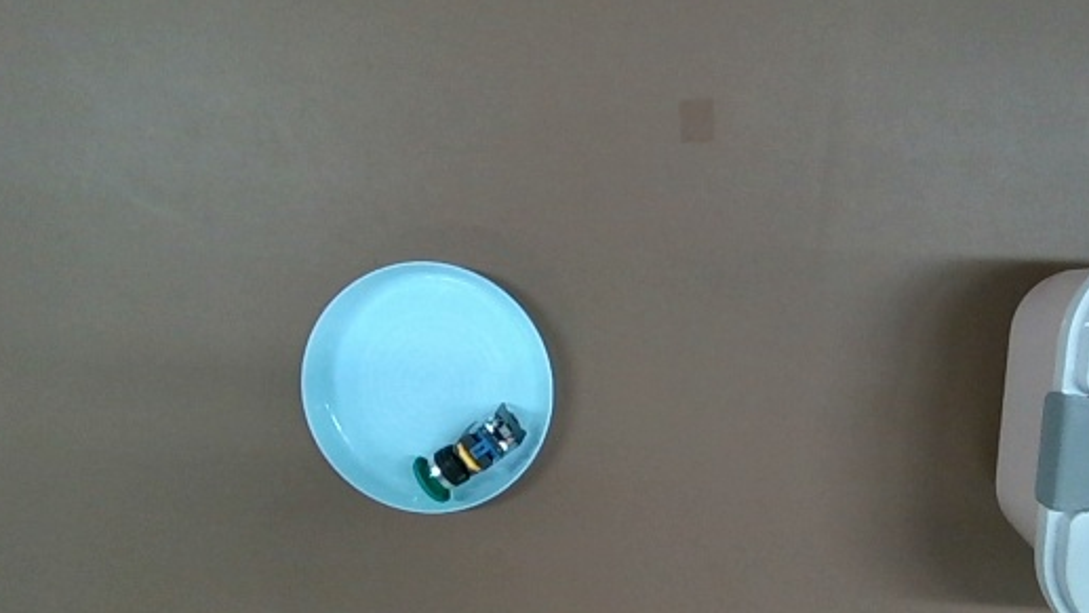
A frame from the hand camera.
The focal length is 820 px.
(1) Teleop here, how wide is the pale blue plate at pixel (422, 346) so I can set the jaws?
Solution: 184 mm
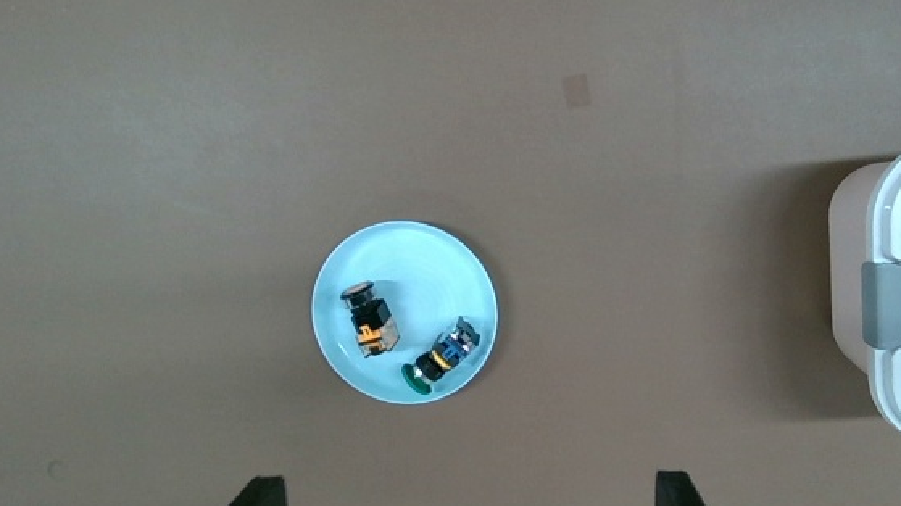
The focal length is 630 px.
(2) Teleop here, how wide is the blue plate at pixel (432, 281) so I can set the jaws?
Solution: 183 mm
